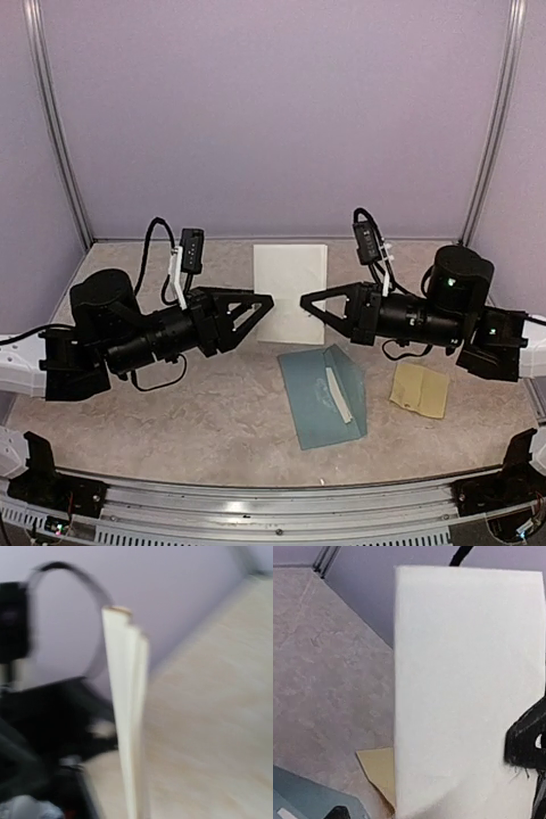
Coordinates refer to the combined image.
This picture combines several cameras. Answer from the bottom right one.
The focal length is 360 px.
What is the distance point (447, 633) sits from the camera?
103mm

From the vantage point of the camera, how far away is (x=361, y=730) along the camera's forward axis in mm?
535

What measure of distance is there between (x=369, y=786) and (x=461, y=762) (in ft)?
1.199

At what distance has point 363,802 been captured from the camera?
0.438 meters

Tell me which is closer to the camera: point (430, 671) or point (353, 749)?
point (430, 671)

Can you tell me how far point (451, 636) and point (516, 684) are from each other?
0.048 meters

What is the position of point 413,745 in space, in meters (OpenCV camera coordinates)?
(0.001, 0.018, 0.102)

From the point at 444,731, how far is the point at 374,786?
0.381 meters

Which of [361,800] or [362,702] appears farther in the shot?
[362,702]

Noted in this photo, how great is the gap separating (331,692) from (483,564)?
0.393 meters

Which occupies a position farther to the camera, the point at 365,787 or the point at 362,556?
the point at 362,556

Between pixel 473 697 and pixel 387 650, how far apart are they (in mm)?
632

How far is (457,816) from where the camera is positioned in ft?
0.412

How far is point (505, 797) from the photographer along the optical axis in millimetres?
149

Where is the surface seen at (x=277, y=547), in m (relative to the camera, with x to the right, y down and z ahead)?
(-0.299, -0.291, 0.733)

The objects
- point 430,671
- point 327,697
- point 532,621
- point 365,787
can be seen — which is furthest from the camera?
point 327,697

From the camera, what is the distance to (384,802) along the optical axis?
0.457 m

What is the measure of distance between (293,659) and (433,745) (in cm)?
49.7

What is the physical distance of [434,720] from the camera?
4.22 inches

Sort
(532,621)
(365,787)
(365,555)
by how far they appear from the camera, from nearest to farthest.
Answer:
(532,621) < (365,787) < (365,555)

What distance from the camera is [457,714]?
11.5 centimetres

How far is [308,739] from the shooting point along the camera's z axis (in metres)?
0.466

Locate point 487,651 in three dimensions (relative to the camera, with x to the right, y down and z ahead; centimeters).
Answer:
(2.7, -1.0, 12.1)
